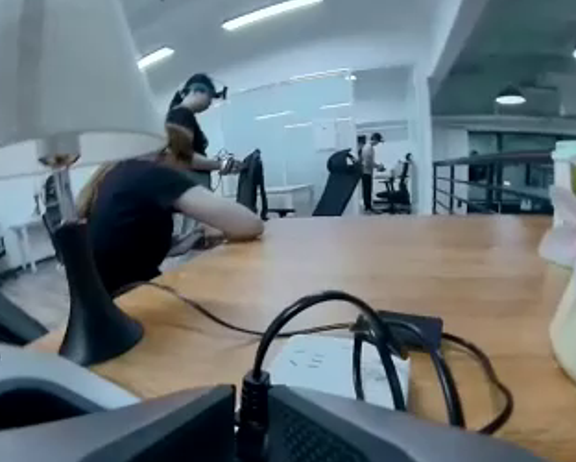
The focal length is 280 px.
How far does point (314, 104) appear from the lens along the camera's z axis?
389.8cm

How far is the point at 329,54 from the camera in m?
3.719

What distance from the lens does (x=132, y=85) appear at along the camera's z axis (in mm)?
189

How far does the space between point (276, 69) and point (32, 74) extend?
4531 mm

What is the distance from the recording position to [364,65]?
142.30 inches

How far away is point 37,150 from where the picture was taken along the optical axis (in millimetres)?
201

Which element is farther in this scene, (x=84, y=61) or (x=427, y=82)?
(x=427, y=82)

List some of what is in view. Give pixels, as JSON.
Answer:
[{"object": "small black lamp plug", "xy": [250, 413]}]

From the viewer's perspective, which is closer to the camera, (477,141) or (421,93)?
(421,93)

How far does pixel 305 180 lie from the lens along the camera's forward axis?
13.291 ft

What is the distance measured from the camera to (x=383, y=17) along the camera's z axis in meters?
3.337

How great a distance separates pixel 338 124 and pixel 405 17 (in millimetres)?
1795

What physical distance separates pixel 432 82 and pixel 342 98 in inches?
50.22

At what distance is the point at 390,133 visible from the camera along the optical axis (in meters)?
4.775

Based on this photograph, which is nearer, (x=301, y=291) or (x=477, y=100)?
(x=301, y=291)

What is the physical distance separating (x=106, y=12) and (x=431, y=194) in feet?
14.365

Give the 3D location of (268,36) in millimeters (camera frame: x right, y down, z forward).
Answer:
(-234, -3019, 3858)

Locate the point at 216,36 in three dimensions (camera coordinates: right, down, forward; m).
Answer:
(-1.092, -3.246, 4.023)
